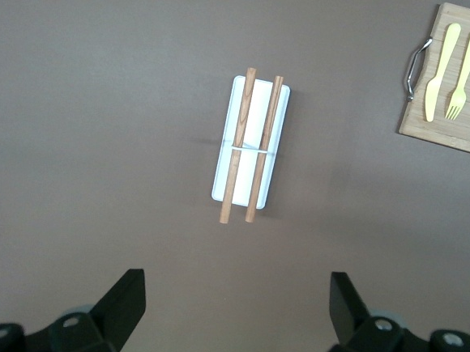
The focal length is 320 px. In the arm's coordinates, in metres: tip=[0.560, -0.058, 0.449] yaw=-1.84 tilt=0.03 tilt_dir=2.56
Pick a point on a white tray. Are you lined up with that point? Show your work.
White tray: pixel (263, 86)
Where the gripper would land: (253, 183)
Gap right in the image ≈ 0.021 m
Gap up in the image ≈ 0.162 m
Image right, in the arm's axes = (cos(yaw), sin(yaw)) = (cos(-1.84), sin(-1.84)) = (-0.266, -0.964)
Image up, in the arm's axes = (-sin(yaw), cos(yaw)) = (0.964, -0.266)
Move = gap right × image right + gap up × image up = 0.021 × (-0.266, -0.964) + 0.162 × (0.964, -0.266) = (0.151, -0.063) m
Goal = tip + move = (0.560, -0.058) + (0.151, -0.063) = (0.711, -0.121) m
Length of the move = √(0.151² + (-0.063)²) = 0.164 m
Lined up (within 0.02 m)? 0.164 ≥ 0.02, so no
